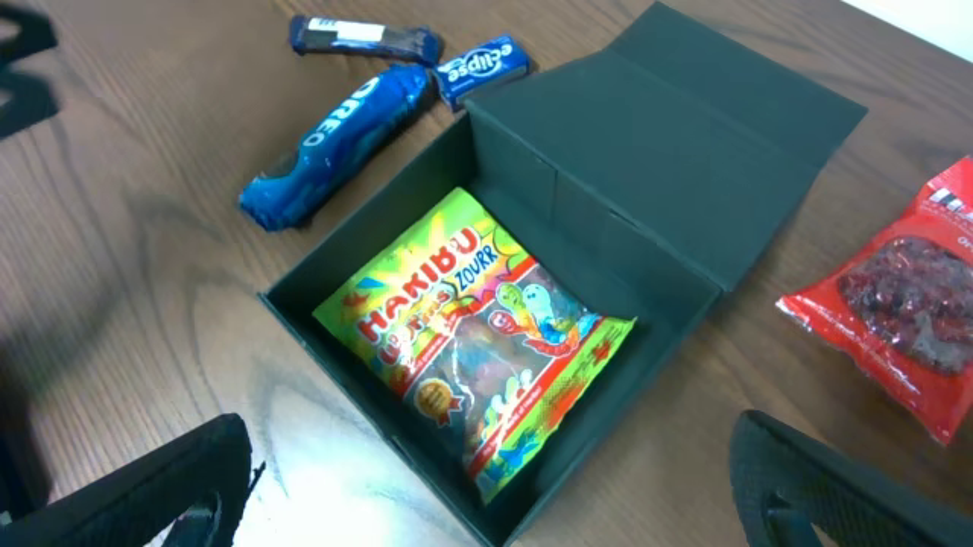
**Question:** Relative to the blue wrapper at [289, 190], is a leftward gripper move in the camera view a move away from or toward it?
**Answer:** toward

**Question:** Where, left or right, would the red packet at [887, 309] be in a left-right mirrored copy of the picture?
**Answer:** left

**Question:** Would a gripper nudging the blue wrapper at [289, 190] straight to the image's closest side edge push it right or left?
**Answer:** left

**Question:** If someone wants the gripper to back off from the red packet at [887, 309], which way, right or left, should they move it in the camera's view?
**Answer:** left

